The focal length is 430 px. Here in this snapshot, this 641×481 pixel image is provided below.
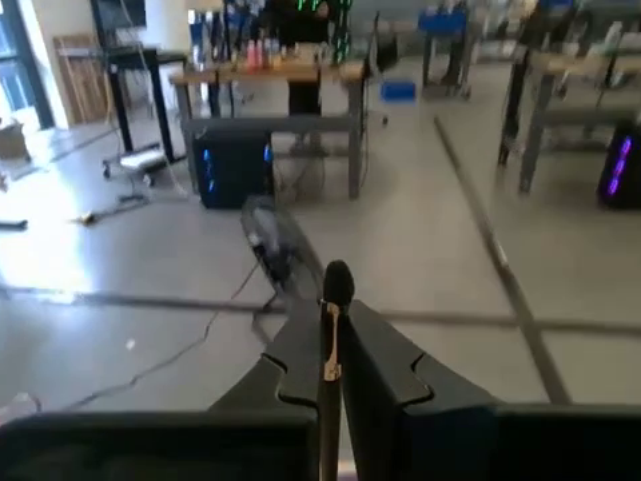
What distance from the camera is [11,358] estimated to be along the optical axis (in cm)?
167.0

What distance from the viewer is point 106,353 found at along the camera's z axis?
1.695m

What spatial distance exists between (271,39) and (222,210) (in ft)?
3.991

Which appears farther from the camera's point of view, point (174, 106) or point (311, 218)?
point (174, 106)

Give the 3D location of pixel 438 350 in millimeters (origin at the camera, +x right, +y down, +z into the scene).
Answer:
(458, 430, 1720)

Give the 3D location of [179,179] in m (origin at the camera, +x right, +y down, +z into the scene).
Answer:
(-1.125, -0.484, 3.375)

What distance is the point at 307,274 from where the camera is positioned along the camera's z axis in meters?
1.506

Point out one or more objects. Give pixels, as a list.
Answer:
- paintbrush [327,360]

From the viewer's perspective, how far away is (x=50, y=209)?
2.976 m

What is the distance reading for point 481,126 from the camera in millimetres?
4607

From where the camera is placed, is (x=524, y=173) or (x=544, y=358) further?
(x=524, y=173)

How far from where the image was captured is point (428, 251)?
239.6 centimetres

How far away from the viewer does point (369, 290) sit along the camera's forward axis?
2077 mm

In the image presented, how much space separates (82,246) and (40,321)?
71.6cm

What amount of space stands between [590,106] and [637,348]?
1.889 meters

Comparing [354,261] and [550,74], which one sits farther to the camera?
[550,74]

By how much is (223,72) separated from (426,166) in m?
1.790

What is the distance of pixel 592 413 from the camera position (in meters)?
0.036
